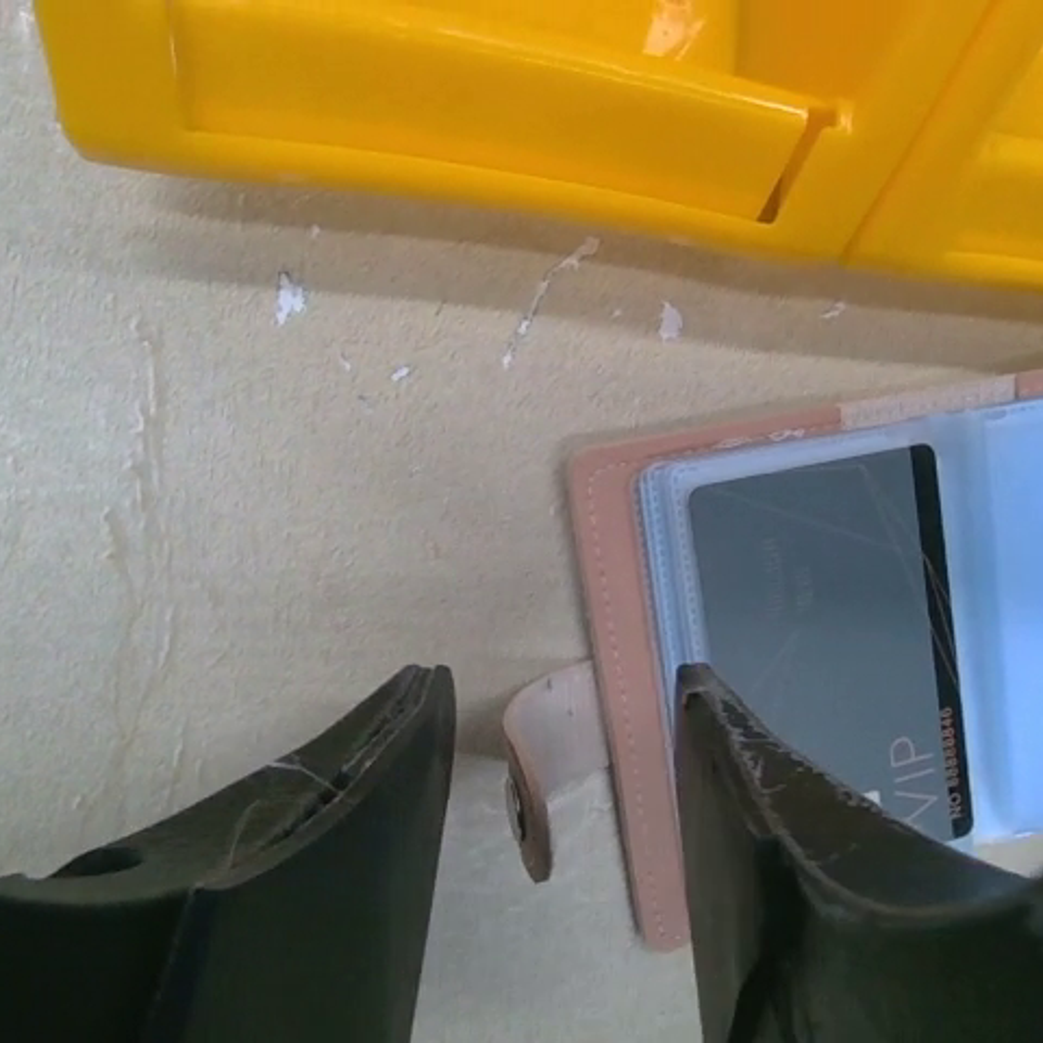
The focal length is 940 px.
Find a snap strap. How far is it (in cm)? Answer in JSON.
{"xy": [548, 752], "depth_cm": 18.2}
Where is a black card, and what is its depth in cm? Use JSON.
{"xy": [818, 633], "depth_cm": 18.9}
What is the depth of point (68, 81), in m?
0.12
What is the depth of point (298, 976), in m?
0.07
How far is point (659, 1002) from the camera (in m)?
0.19
